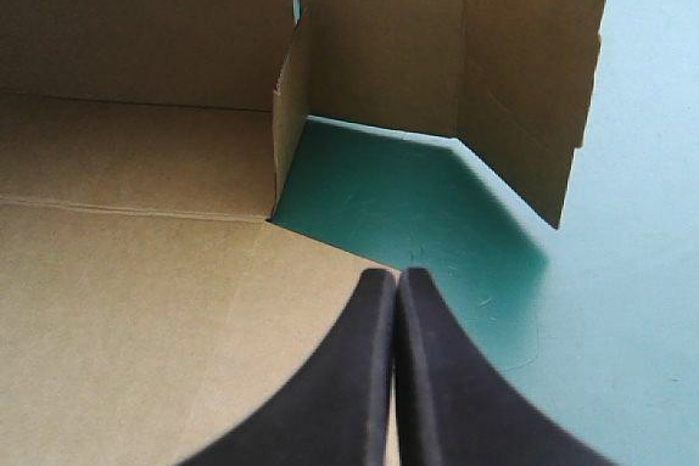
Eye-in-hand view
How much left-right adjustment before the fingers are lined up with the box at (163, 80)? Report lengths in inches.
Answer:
To be in line with the box at (163, 80), the fingertips should slide 6.0 inches left.
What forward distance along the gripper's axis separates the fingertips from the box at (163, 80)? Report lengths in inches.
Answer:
The box at (163, 80) lies ahead of the gripper tips, along the gripper axis, by 11.5 inches.
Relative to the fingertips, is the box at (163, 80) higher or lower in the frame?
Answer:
In the frame, the box at (163, 80) appears higher than the fingertips.
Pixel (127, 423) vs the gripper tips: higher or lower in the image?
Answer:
In the image, pixel (127, 423) appears lower than the gripper tips.
